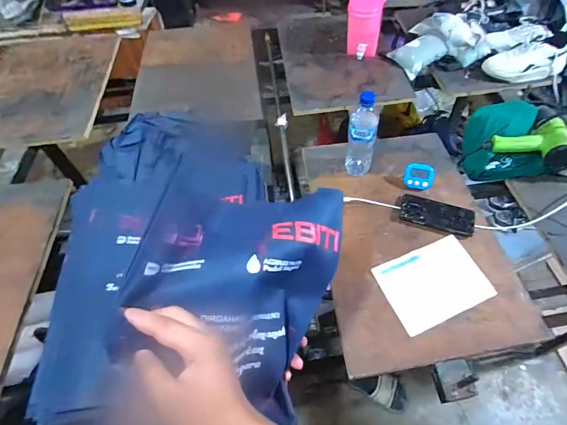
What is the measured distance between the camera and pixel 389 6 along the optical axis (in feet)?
7.283

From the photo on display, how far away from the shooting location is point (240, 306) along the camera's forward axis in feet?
1.255

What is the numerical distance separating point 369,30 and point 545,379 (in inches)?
62.24

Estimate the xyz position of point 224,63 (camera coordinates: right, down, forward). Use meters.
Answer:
(-0.205, -0.541, 1.257)

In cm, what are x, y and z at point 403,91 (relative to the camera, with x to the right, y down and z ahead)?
(41.8, -41.6, 112.7)

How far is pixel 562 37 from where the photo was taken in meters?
1.036

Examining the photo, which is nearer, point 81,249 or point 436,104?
point 81,249

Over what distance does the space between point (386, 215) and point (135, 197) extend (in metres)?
0.551

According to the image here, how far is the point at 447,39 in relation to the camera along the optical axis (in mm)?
1128

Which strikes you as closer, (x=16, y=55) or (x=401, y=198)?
(x=401, y=198)

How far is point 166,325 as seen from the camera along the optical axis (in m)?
0.299

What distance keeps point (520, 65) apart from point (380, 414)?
144.7 centimetres

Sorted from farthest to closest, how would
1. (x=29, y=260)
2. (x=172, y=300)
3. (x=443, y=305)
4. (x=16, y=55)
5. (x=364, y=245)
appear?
(x=16, y=55)
(x=29, y=260)
(x=364, y=245)
(x=443, y=305)
(x=172, y=300)

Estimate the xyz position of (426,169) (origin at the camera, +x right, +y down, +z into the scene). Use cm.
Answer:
(36.5, -10.8, 82.3)

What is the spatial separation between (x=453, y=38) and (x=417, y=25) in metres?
0.211

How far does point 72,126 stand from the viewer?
116.6 centimetres

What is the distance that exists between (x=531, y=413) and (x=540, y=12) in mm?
2153

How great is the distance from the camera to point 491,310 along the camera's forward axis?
1501 mm

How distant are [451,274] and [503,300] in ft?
3.436

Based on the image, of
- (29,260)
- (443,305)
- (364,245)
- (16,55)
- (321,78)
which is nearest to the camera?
(443,305)

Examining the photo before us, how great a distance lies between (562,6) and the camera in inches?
68.14

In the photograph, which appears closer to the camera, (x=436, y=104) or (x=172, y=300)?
(x=172, y=300)

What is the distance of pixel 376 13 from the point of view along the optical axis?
1.135 meters
